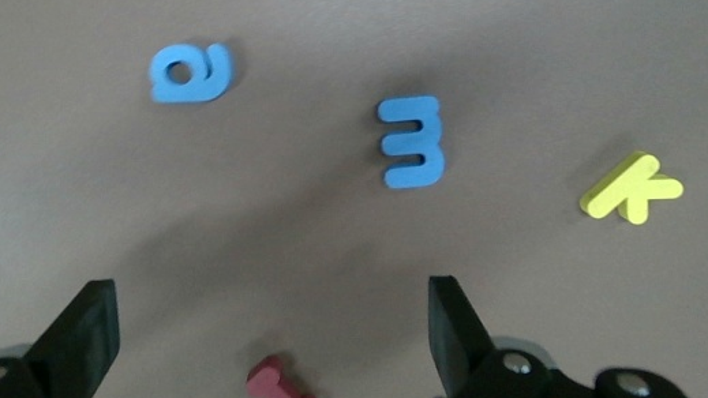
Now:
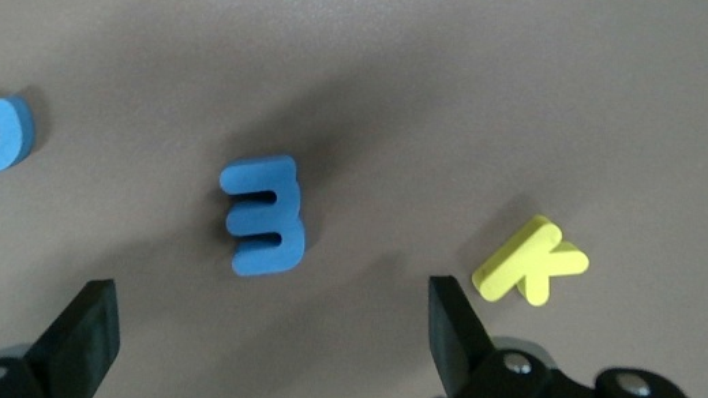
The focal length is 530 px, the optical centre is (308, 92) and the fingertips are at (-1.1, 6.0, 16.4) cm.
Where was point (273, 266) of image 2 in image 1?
[418, 181]
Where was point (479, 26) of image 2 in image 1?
out of view
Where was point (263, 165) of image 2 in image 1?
[413, 101]
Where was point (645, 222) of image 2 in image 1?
out of view
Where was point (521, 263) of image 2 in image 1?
[623, 188]
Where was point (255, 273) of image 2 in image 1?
[404, 186]
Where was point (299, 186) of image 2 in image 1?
[440, 118]
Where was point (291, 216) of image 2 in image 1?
[433, 141]
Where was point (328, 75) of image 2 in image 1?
[463, 32]
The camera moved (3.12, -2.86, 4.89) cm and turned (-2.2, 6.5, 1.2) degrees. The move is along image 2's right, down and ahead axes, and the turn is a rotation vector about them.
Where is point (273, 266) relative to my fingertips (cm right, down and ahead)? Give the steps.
Match in image 1: (418, 181)
Lens distortion: small
Corrected for the turn = (418, 181) rotated by (2.2, -6.5, -1.2) degrees = (358, 157)
Shift in y = 157 - 266 = -109 px
Pixels from centre = 157 - 92 = 65 px
Depth = (focal length × move down - pixels from centre × move ahead) / shift = (530 × (-2.86) - 65 × 4.89) / (-109) = (-1515.8 - 317.85) / (-109) = -1833.65 / (-109) = 16.8 cm
Right of the camera = (x - centre x) × depth / focal length = (273 - 308) × 16.8 / 530 = -1.1 cm
Down from the camera = (y - centre y) × depth / focal length = (266 - 92) × 16.8 / 530 = 5.5 cm
Offset = (right, down, depth) - fingertips = (-1.1, 5.5, 16.8) - (-1.1, 6.0, 16.4) = (0.0, -0.5, 0.4) cm
Between the fingers? maybe
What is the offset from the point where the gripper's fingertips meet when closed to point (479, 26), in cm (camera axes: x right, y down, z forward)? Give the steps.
Match in image 1: out of view, so can't triangulate
Depth by eye ≈ 16.5 cm
Right of the camera = (x - centre x) × depth / focal length = (479 - 308) × 16.5 / 530 = 5.3 cm
Down from the camera = (y - centre y) × depth / focal length = (26 - 92) × 16.5 / 530 = -2.1 cm
Offset = (right, down, depth) - fingertips = (5.3, -2.1, 16.5) - (-1.1, 6.0, 16.4) = (6.4, -8.1, 0.1) cm
Between the fingers? no
